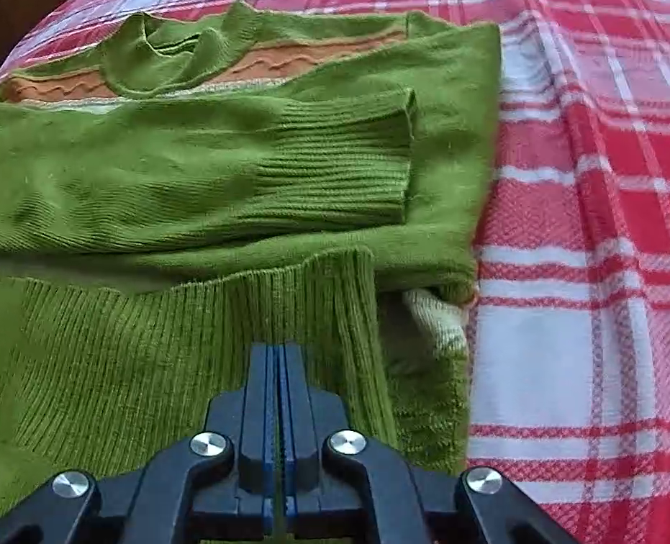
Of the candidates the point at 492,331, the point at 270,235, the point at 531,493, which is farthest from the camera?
the point at 270,235

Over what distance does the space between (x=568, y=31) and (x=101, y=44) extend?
0.358 m

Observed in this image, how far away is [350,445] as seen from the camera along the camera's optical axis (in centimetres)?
8.3

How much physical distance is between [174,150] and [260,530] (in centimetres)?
18.5

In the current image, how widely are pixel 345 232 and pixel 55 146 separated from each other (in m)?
0.202

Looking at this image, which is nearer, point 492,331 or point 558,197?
point 492,331

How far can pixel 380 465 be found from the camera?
0.253 feet

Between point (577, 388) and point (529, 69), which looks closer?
point (577, 388)

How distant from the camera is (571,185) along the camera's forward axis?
169 mm

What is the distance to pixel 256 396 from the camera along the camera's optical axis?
9.9 cm

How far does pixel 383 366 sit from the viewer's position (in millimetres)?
142

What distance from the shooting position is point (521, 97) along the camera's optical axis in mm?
202

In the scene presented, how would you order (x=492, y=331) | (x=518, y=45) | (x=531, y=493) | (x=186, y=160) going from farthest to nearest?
(x=518, y=45) > (x=186, y=160) > (x=492, y=331) > (x=531, y=493)

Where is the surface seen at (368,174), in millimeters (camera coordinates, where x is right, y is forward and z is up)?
(13, 166, 37)

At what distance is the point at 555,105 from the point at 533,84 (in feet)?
0.073

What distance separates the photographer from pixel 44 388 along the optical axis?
143mm

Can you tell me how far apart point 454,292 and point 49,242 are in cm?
17.6

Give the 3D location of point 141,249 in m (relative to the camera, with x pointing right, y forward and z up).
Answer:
(-0.079, 0.168, 0.009)

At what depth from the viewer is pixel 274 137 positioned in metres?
0.194

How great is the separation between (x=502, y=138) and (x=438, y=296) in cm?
9.6

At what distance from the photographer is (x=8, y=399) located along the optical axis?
14.2 centimetres

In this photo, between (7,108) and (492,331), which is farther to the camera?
(7,108)

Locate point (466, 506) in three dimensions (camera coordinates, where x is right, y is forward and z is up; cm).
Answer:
(2.5, 6.9, -4.2)
